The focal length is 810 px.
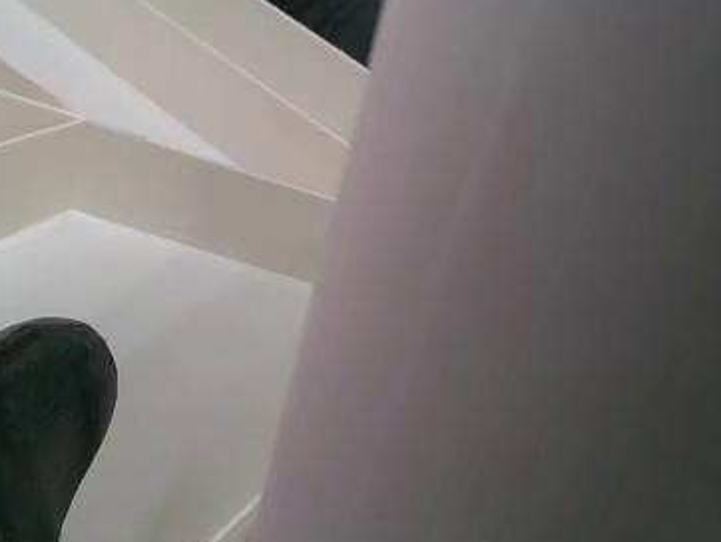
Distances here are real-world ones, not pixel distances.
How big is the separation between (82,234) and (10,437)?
12.0 cm

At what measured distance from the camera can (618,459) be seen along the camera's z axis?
5.9 centimetres

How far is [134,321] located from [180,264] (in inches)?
0.92

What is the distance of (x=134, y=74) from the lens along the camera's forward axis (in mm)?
237

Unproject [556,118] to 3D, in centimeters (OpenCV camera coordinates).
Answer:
(1.6, -1.3, 6.8)

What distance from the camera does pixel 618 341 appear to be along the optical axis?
0.058 meters

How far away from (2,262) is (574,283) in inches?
5.56

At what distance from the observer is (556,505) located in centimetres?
6.0

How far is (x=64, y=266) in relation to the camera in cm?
17.4

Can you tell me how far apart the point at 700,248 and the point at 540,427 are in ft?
0.053

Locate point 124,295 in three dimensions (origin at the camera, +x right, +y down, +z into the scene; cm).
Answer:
(-5.2, 0.6, 17.3)

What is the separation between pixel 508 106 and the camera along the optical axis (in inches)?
2.93

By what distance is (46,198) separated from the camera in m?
0.179

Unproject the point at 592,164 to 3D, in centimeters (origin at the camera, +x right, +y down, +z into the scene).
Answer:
(1.8, -0.8, 6.4)

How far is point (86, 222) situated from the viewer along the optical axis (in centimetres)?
18.6

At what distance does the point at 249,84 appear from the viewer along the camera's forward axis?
223 millimetres
